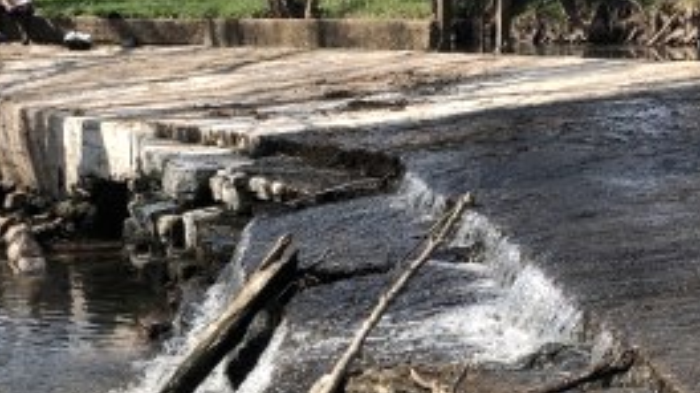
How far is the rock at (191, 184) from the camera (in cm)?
886.7
